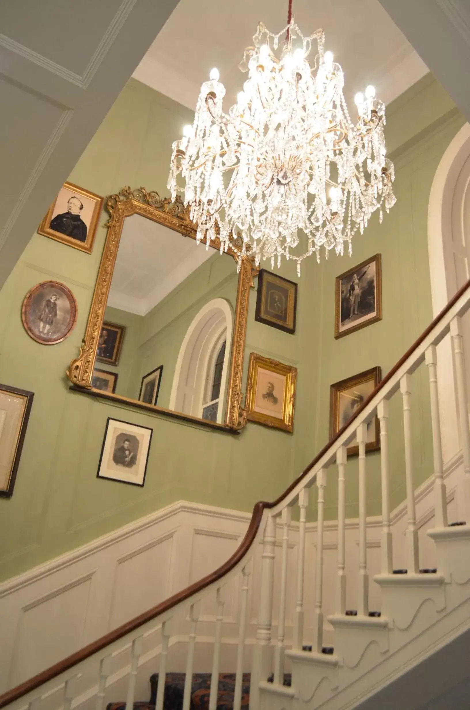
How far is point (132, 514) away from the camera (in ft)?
13.0

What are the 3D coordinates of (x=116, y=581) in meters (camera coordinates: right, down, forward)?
(-0.81, 1.54, 3.73)

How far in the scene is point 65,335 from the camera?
409cm

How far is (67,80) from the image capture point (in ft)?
6.19

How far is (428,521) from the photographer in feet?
11.9

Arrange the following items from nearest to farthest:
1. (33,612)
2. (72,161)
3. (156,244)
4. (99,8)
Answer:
(99,8) < (72,161) < (33,612) < (156,244)

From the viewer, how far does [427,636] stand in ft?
7.11

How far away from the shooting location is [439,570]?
2.21 metres

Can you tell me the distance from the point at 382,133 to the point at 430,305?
55.1 inches

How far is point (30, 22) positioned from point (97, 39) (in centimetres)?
20

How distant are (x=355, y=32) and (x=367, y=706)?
5105 mm

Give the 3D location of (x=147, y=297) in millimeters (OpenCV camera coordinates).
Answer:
(-731, -481, 4566)

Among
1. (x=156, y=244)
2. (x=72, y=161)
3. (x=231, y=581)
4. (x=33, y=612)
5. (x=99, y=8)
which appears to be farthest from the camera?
(x=156, y=244)

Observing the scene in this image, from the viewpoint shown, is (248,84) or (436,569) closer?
(436,569)

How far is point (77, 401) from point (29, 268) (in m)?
1.06

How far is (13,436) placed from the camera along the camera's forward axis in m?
3.66

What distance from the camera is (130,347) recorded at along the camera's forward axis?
436cm

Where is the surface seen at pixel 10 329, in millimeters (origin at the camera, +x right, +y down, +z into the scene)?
(-1581, -177, 3873)

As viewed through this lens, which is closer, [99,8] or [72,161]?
[99,8]

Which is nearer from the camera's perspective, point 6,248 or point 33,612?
point 6,248

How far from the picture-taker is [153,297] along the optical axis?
461 cm

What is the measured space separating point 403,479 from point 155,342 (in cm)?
219

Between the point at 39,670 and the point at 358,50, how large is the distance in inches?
218
